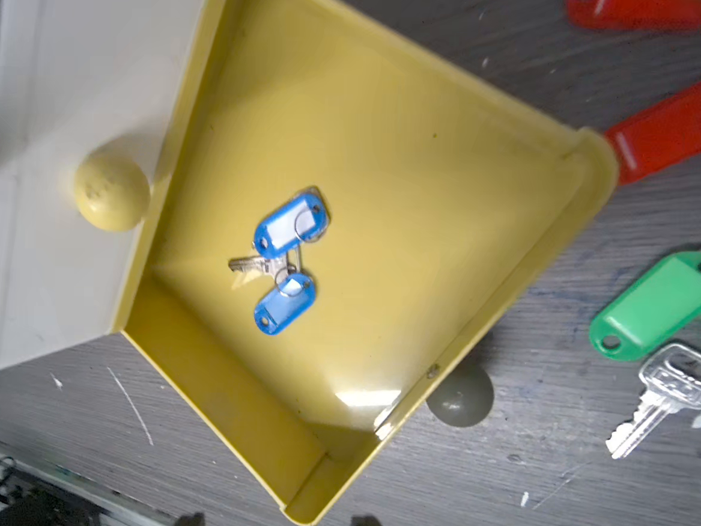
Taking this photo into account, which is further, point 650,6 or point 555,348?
point 555,348

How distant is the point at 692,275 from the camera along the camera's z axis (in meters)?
0.176

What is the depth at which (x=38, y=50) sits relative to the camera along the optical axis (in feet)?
0.385

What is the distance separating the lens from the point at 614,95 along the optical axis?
182 millimetres

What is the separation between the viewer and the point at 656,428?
189 millimetres

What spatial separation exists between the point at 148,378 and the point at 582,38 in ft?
1.146

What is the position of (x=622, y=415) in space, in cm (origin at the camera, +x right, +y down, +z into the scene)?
(11.7, 6.3, 19.3)

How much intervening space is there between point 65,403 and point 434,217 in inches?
16.92

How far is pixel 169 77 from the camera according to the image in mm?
165

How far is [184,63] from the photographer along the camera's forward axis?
0.168 m

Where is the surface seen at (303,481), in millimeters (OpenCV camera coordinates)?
(-28, 117, 221)

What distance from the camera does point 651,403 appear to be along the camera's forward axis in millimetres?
188

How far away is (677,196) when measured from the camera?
0.178m

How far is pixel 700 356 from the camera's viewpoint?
179mm

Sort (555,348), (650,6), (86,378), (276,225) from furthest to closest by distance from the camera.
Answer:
(86,378)
(276,225)
(555,348)
(650,6)

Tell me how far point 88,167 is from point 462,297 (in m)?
0.176

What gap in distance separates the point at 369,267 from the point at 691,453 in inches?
6.11

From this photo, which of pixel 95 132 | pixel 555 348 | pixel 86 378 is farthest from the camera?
pixel 86 378

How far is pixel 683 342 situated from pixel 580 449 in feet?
0.197

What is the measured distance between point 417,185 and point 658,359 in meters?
0.121

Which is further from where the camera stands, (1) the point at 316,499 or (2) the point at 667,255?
(1) the point at 316,499

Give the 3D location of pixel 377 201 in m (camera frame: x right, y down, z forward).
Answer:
(0.012, -0.030, 0.223)

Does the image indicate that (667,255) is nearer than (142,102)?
No
